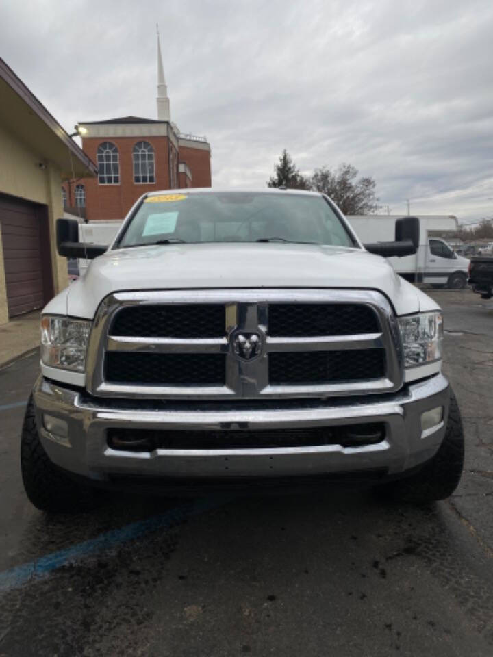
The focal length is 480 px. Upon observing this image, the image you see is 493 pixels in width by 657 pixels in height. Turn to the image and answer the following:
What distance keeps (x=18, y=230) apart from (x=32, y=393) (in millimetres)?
10595

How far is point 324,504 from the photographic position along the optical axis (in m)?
2.78

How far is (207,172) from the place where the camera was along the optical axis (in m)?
56.2

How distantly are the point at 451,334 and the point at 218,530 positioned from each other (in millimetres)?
7740

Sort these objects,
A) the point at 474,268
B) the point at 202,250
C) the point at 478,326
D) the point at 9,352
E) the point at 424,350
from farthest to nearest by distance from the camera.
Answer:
1. the point at 474,268
2. the point at 478,326
3. the point at 9,352
4. the point at 202,250
5. the point at 424,350

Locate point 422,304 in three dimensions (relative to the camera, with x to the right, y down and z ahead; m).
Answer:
(0.82, -0.11, 2.23)

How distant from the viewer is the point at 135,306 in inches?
75.6

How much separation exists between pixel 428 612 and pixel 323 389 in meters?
0.99

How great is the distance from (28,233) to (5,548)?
11.4 meters

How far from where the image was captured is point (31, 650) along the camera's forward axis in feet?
5.72

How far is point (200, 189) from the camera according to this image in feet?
12.6

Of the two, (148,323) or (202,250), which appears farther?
(202,250)

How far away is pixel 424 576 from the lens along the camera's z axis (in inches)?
84.4

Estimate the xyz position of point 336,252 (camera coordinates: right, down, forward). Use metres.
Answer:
(0.50, -0.42, 2.62)

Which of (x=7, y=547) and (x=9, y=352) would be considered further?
(x=9, y=352)

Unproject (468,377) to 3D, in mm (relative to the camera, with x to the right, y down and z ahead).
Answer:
(2665, 587, 5715)

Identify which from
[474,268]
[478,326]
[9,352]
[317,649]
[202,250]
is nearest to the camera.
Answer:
[317,649]

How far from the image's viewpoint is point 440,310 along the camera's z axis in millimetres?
2355

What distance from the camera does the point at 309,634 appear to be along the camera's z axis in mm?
1816

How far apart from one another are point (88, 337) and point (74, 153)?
12282mm

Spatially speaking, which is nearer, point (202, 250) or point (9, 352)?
point (202, 250)

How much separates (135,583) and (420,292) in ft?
6.43

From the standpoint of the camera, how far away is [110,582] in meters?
2.11
